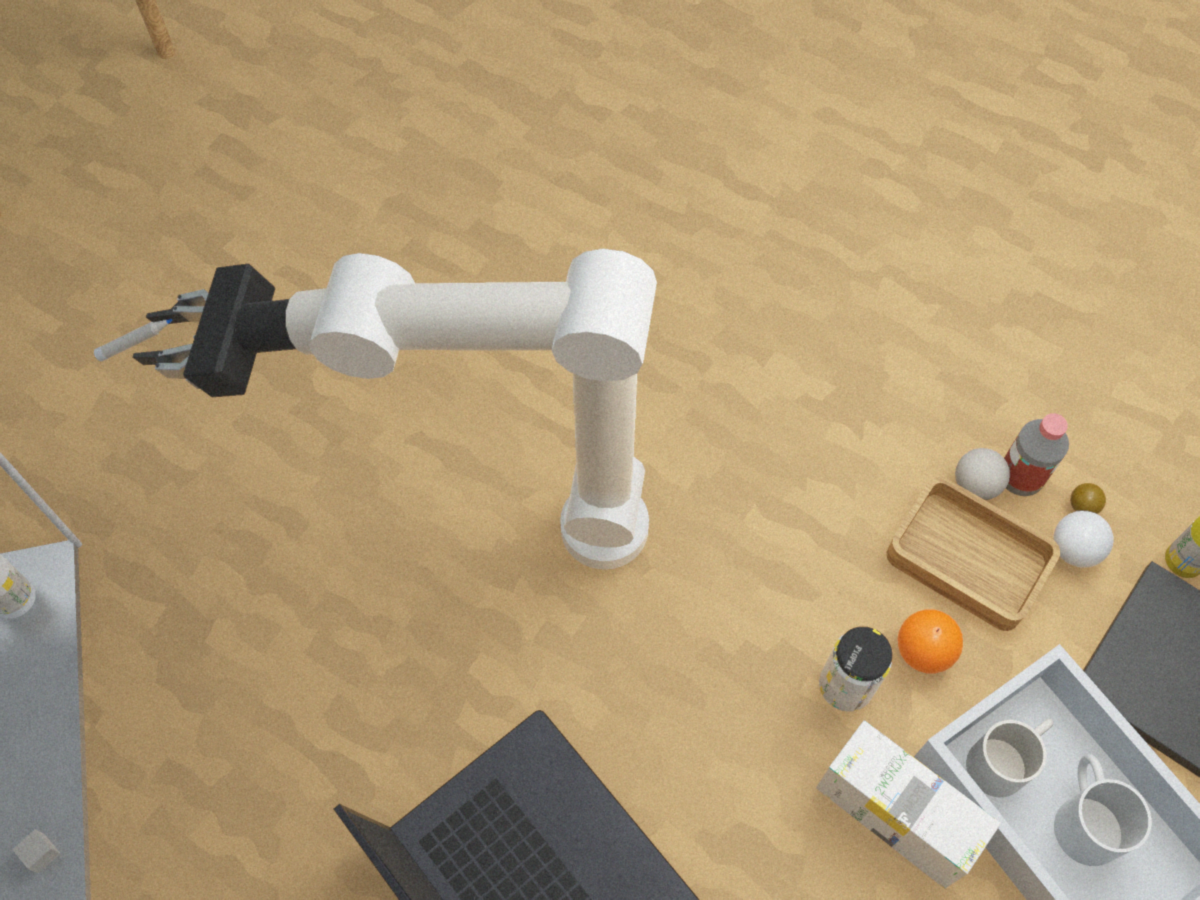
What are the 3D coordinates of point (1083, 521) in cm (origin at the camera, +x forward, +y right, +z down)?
(156.9, 59.1, 8.7)

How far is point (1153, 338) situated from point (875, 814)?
2.647 feet

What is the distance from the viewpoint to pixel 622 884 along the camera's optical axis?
1.425 metres

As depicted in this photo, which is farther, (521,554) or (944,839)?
(521,554)

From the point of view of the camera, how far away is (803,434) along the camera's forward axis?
1701 millimetres

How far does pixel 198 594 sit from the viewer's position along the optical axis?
62.84 inches

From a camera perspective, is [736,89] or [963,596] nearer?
[963,596]

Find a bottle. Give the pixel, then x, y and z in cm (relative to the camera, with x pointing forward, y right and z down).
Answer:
[1036,454], at (157.2, 53.5, 0.6)

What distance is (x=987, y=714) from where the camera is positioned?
59.30 inches

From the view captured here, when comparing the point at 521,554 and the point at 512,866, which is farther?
the point at 521,554

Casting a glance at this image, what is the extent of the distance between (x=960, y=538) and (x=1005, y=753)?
0.275 meters

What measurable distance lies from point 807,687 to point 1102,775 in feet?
1.110

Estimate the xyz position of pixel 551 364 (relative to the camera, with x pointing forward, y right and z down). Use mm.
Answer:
(1751, -66, -117)

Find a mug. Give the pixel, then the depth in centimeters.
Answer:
(1007,757), 149.6 centimeters

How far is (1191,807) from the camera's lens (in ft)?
4.602

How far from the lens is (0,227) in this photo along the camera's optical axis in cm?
185.7

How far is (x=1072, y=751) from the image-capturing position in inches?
59.18

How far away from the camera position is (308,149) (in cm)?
192.5

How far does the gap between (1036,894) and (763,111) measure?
3.839ft
